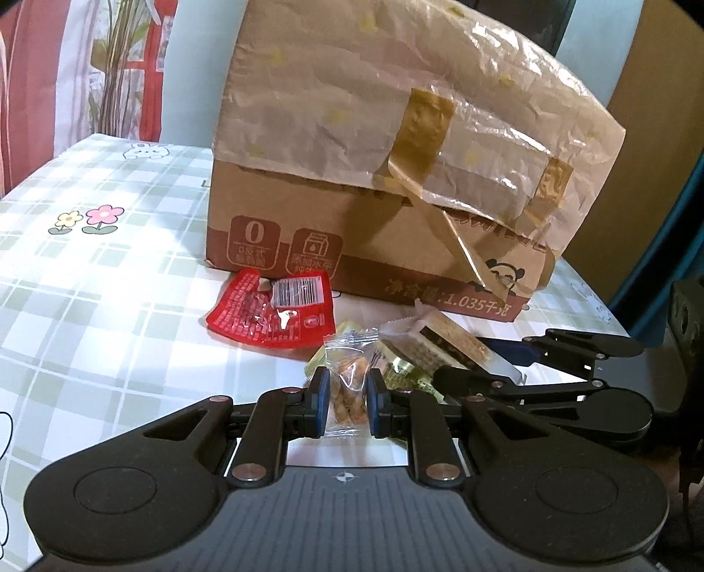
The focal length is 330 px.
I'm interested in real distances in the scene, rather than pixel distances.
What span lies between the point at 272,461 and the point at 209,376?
0.13 meters

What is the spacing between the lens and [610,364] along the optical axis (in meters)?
0.16

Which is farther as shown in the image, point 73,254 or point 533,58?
point 73,254

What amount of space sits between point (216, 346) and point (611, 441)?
0.22m

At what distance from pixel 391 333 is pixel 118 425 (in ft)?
0.57

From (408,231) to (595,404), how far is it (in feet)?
0.54

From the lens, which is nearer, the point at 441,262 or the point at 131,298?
the point at 131,298

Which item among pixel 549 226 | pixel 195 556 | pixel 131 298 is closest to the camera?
pixel 195 556

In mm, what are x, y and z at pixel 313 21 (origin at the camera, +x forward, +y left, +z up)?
(126, 17, 144)

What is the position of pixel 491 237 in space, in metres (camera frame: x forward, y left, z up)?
(0.228, -0.110, 0.045)

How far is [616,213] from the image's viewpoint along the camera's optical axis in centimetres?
62.8

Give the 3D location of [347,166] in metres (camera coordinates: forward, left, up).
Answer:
(0.184, -0.001, 0.078)

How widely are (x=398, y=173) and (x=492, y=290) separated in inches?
3.55

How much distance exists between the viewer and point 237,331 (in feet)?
0.65

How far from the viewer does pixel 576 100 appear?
0.15 meters

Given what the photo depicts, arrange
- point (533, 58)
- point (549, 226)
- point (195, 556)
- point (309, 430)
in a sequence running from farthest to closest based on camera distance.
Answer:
point (549, 226), point (533, 58), point (309, 430), point (195, 556)

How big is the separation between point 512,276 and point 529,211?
0.07 metres

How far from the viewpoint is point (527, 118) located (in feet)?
0.54

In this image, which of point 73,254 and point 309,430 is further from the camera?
point 73,254

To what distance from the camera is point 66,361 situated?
0.459ft

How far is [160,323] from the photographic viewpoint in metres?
0.19

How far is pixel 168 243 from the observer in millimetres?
243

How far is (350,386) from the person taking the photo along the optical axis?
150 mm
